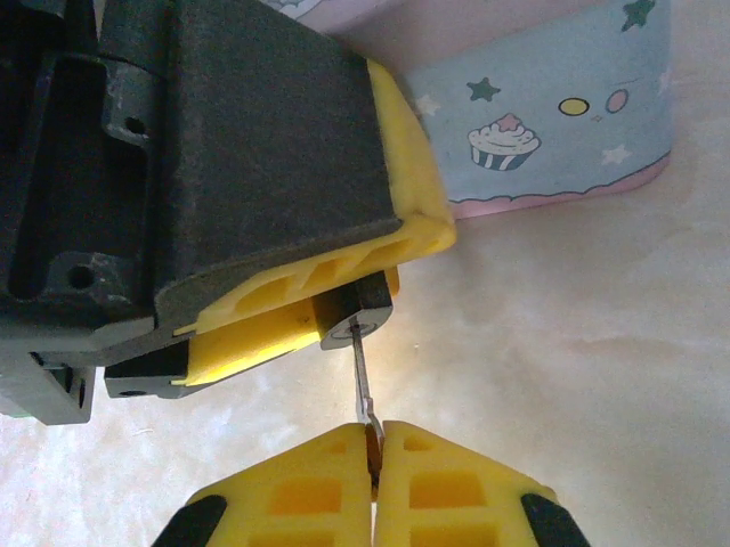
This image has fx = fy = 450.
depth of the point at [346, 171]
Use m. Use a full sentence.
Seen from the camera, the point at [346, 171] lies at a depth of 0.075 meters.
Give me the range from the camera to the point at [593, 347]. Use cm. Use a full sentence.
From the lens, the point at [593, 347] is about 10.7 centimeters away.
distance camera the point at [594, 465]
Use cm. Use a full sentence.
The range from the camera to the point at [594, 465] is 9.6 centimeters.
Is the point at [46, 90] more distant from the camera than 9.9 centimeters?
No
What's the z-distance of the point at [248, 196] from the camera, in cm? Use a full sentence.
The point at [248, 196] lies at roughly 6.5 centimeters from the camera.
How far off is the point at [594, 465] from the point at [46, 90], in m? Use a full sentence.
distance from the point at [46, 90] to the point at [594, 465] is roughly 0.120 meters
